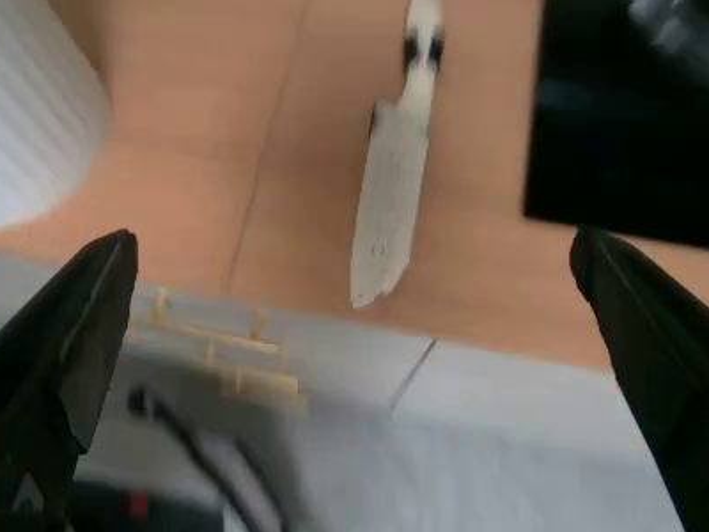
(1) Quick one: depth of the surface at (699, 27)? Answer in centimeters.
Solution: 48.2 centimeters, roughly.
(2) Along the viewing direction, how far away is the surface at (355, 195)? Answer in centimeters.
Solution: 44.3 centimeters or so.
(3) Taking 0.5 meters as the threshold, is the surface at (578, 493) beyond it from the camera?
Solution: yes
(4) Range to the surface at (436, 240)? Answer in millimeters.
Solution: I'd say 432 millimeters.
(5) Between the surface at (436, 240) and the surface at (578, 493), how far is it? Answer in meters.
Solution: They're about 0.897 meters apart.
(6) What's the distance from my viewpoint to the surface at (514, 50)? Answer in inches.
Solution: 19.1 inches from the camera.
